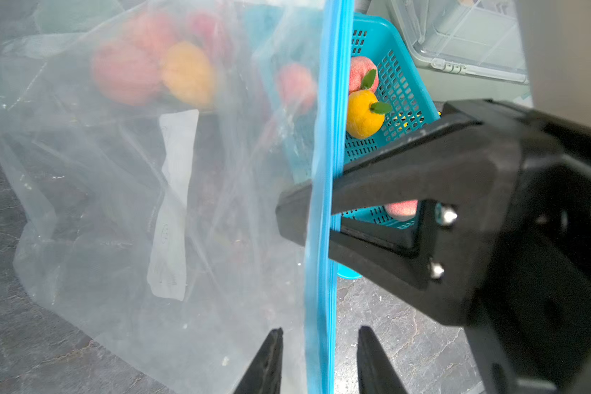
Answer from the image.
Q1. What's the left-right and up-down distance between where the gripper is pointing and the orange fruit located at (x=363, y=115)?
(A) left: 7cm, down: 4cm
(B) right: 7cm, up: 4cm
(C) left: 7cm, up: 4cm
(D) right: 7cm, down: 4cm
A1. B

Q2. If the hand keeps moving straight where it points, how far until the fingertips are level with the orange fruit located at (x=363, y=115)?
(A) 35cm
(B) 72cm
(C) 149cm
A2. A

